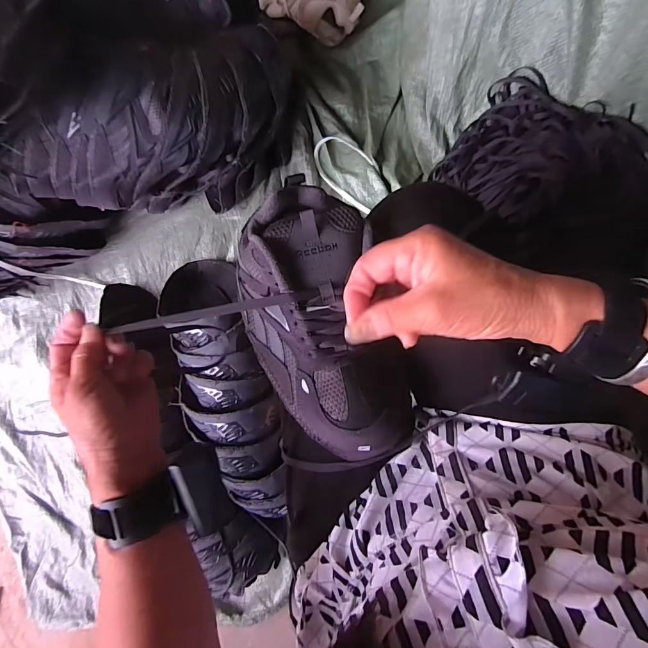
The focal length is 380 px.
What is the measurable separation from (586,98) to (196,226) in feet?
2.365

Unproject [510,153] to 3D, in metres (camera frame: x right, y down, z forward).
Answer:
(0.297, -0.273, 0.608)

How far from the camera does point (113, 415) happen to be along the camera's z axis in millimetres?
290

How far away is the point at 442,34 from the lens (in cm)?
64.0

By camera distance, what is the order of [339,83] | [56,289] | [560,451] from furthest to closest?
1. [56,289]
2. [339,83]
3. [560,451]

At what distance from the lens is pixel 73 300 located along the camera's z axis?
0.837 metres

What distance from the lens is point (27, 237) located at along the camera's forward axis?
688 millimetres

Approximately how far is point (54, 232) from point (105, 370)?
555 mm

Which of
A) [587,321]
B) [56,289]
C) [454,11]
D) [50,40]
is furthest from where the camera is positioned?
[56,289]

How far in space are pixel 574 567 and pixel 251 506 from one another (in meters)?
0.535

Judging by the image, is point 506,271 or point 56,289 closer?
point 506,271

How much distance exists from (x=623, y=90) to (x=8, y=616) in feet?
5.000

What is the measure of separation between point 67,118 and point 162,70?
5.66 inches

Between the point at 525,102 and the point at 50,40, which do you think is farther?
the point at 525,102

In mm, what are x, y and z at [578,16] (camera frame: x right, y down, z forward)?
(355, -429, 531)

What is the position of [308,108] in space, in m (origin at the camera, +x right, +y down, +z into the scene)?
(-0.030, -0.431, 0.762)

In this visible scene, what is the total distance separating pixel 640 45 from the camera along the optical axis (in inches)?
20.01

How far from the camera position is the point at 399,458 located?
34.5cm

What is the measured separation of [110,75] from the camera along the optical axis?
0.472 meters

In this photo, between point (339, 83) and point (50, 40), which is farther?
point (339, 83)

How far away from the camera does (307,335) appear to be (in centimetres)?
31.5

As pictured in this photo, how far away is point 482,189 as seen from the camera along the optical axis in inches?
24.06

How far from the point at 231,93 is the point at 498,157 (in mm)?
420
